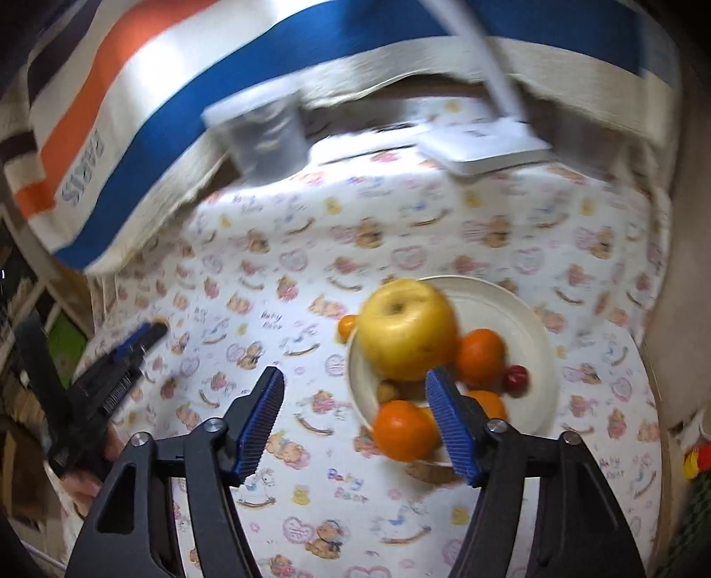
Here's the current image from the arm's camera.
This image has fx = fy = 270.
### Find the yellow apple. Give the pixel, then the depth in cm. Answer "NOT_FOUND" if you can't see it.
(407, 329), 19 cm

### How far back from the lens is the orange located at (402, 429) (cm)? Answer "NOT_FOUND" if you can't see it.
15 cm

